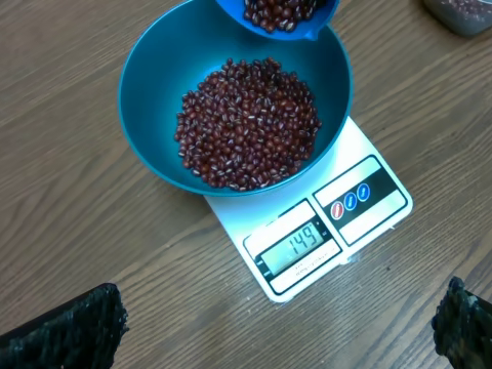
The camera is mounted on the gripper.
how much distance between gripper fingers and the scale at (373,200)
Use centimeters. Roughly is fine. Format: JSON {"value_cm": 22}
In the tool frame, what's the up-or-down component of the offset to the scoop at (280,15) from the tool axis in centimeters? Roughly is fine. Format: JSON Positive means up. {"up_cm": 8}
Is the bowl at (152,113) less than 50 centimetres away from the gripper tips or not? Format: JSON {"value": true}
